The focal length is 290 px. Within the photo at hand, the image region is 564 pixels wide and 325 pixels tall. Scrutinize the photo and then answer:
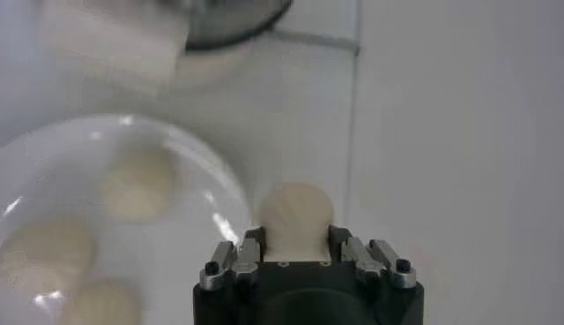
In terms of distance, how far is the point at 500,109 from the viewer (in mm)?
699

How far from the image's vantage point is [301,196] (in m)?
0.23

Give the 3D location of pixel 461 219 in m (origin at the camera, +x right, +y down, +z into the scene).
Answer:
(0.387, 0.112, 0.629)

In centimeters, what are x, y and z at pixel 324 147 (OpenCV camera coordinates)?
(6.8, -3.4, 49.1)

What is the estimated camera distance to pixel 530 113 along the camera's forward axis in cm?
74.3

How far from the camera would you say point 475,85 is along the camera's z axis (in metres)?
0.67

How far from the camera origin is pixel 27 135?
294 millimetres

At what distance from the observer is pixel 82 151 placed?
32.6cm

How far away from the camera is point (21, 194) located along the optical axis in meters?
0.30

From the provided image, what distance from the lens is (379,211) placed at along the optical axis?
0.53 m

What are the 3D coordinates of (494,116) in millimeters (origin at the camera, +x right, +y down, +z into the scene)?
(505, -124, 689)

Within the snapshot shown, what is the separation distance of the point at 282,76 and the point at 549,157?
789 mm

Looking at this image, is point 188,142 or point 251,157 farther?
point 251,157

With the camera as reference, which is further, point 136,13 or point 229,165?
point 229,165

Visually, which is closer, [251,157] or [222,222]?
[222,222]

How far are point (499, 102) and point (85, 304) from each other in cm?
89.2

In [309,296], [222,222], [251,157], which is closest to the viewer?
[309,296]

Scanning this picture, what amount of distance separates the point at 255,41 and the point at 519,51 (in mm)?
721

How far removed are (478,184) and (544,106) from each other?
340 mm

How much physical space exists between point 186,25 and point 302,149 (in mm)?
291

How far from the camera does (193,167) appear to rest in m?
0.38

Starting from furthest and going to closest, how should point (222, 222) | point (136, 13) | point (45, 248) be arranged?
point (222, 222), point (45, 248), point (136, 13)

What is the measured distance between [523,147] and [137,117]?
868 millimetres
